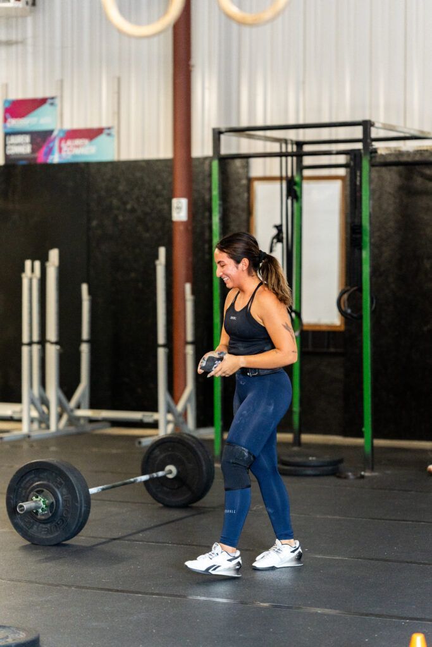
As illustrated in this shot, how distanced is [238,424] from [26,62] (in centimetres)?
562

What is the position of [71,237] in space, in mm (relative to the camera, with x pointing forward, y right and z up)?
(8508, -1222, 728)

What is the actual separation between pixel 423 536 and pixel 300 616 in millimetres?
1396

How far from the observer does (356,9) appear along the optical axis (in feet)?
24.9

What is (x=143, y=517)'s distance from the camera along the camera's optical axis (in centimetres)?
513

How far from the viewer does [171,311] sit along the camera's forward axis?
835 centimetres

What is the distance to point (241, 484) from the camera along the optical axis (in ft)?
12.9

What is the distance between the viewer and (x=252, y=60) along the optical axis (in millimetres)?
7953

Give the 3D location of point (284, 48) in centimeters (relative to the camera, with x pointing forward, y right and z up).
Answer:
(785, 54, 214)

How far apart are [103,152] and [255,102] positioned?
1368 mm

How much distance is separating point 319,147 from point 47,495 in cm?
435

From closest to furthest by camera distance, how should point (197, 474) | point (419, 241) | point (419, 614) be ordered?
point (419, 614), point (197, 474), point (419, 241)

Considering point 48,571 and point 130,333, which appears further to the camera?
point 130,333

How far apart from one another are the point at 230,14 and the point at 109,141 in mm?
4643

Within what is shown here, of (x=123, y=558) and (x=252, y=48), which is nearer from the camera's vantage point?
(x=123, y=558)

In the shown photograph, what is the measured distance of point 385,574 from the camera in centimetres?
403

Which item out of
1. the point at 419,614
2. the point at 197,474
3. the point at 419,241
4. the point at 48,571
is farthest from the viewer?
the point at 419,241

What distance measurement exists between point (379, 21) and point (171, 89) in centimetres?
176

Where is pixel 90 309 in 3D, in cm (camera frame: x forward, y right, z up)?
(843, -105, 11)

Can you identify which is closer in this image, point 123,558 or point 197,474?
point 123,558

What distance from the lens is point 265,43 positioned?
7898 millimetres

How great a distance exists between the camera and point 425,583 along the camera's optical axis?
3891mm

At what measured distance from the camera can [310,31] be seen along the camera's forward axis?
775 centimetres
